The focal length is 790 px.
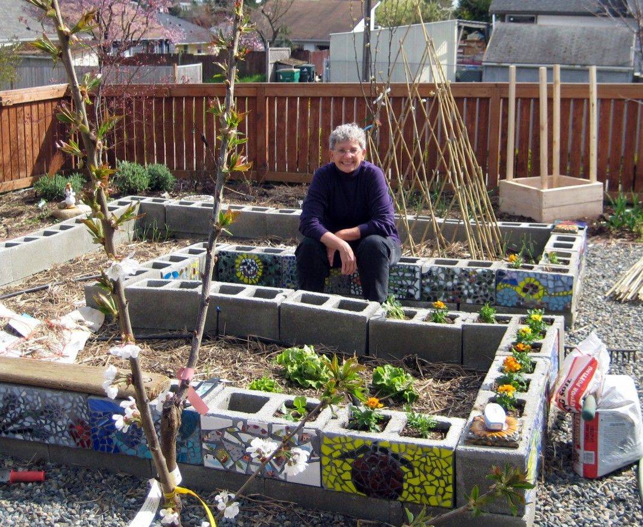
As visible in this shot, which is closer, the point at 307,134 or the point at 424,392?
the point at 424,392

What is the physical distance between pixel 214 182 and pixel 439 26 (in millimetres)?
17161

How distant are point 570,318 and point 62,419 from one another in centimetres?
298

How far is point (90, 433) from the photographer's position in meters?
3.21

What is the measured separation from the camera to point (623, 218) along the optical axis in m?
7.22

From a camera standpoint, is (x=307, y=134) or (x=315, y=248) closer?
(x=315, y=248)

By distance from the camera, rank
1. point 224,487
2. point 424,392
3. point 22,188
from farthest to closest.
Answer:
1. point 22,188
2. point 424,392
3. point 224,487

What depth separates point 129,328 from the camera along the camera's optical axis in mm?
1658

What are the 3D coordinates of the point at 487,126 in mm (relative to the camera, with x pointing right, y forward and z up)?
(1787, 8508, 1472)

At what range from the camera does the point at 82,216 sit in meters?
6.65

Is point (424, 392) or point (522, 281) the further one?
point (522, 281)

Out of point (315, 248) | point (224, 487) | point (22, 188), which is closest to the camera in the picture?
point (224, 487)

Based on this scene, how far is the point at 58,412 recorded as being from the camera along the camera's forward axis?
325 centimetres

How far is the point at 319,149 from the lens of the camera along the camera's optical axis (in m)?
9.11

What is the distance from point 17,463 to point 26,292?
2.13m

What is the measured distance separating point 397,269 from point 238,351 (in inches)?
50.3

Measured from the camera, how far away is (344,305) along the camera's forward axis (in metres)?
4.23

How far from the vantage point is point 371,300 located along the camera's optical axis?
4.52 m

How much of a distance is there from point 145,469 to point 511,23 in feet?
99.2

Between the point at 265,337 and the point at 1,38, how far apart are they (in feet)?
73.8

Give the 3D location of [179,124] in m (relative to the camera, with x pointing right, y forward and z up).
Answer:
(-1.73, 9.64, 1.70)

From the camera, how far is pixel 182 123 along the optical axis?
9633 mm

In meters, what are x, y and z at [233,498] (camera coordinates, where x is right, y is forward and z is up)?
(-0.23, 2.04, -0.61)
